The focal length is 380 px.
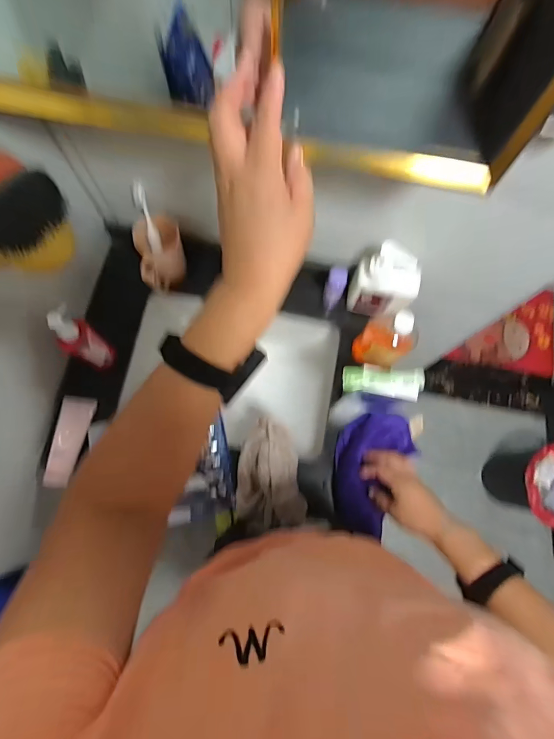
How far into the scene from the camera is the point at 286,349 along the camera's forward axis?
838 millimetres

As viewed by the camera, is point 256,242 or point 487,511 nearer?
point 256,242

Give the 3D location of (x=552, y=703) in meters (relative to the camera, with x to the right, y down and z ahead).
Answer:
(0.159, 0.193, 0.223)

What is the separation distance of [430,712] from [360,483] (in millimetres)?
468

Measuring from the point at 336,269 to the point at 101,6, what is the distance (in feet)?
1.90

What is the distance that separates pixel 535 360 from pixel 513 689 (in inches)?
65.46

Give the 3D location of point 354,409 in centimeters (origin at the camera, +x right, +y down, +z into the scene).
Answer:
(14.6, 7.4, 72.4)

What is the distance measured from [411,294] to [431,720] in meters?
0.61

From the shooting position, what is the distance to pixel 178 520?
643 mm

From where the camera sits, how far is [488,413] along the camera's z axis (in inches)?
60.52

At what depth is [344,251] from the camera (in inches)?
27.24

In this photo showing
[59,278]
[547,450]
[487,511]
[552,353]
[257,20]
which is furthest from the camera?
[552,353]

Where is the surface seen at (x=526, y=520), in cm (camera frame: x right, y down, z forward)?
(92.5, 56.1, 142.8)

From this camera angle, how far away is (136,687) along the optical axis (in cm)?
18.8

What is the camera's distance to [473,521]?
140.4 cm

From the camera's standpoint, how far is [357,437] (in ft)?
2.24

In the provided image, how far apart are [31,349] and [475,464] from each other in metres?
1.50

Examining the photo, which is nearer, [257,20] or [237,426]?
[257,20]

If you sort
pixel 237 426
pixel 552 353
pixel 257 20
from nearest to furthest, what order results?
pixel 257 20 → pixel 237 426 → pixel 552 353

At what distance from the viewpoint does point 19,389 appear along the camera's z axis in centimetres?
58.9

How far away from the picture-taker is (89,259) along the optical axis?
711mm

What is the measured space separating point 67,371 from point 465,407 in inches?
54.80

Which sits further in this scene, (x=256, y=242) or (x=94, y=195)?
(x=94, y=195)
